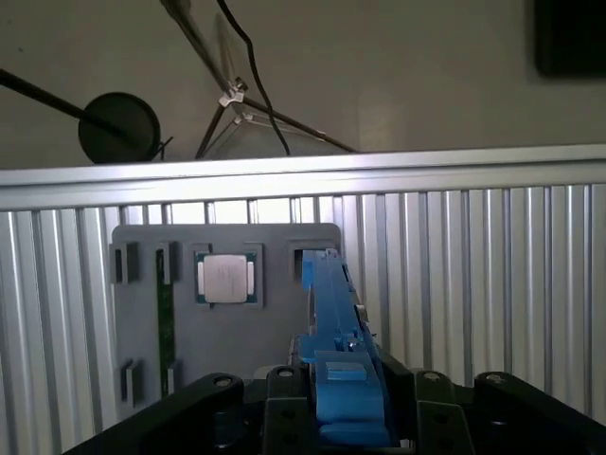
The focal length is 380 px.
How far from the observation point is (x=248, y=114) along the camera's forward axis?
1.068m

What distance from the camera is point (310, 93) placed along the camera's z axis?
3.724 feet

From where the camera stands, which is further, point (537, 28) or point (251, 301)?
point (537, 28)

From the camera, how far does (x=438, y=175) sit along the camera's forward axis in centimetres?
35.4

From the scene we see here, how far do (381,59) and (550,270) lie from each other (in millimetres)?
971

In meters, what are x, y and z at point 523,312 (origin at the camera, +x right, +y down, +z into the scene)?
(0.213, 0.077, 0.358)

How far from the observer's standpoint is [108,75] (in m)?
1.116

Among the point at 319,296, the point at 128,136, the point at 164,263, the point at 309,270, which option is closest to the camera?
the point at 319,296

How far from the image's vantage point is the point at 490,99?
1.153 m

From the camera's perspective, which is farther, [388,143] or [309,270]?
[388,143]

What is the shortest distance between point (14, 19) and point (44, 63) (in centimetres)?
15.8

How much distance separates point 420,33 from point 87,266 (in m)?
1.181

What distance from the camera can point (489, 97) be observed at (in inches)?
45.40

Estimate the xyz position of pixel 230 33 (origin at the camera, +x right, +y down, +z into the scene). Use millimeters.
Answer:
(-219, -603, 1129)

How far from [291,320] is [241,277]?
0.198 ft

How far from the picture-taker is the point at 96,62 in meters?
1.116

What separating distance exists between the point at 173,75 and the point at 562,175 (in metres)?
1.077

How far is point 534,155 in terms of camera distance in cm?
35.5

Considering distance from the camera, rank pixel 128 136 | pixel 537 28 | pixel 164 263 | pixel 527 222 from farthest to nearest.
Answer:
pixel 537 28, pixel 128 136, pixel 527 222, pixel 164 263

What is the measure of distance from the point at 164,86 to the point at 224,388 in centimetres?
118.8

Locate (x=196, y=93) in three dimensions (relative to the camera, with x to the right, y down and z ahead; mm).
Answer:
(-318, -418, 1120)

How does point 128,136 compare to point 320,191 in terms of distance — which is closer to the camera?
point 320,191

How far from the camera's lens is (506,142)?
1.158m
